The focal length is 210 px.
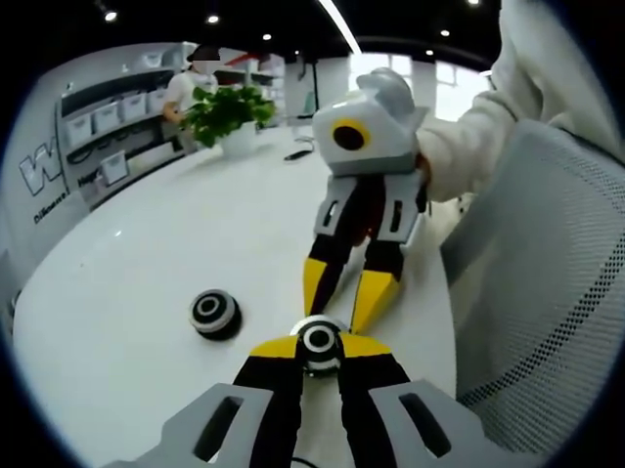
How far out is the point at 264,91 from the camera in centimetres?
323.8

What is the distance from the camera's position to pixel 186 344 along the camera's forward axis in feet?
0.43

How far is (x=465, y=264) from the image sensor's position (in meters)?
0.18

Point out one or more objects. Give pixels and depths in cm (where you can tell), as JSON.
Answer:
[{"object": "potted plant", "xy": [229, 111], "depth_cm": 57.7}, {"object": "grey mesh chair", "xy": [547, 294]}]

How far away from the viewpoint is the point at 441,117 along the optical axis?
389.8cm

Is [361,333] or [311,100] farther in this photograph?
[311,100]

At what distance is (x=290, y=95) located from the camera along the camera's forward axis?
4358 mm

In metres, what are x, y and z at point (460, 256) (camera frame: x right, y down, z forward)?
(0.169, 0.025, 0.194)

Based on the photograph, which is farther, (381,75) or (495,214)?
(495,214)

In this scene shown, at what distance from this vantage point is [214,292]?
158mm

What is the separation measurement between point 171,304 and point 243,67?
377.1 cm

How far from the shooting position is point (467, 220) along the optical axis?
0.19 meters

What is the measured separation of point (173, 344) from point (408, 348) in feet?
0.62

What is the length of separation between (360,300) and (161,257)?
260 mm

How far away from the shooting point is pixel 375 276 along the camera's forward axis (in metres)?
0.13

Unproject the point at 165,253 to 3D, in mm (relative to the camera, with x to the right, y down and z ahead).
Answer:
(-205, 26, 239)

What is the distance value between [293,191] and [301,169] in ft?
0.46

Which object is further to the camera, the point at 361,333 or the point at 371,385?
the point at 361,333
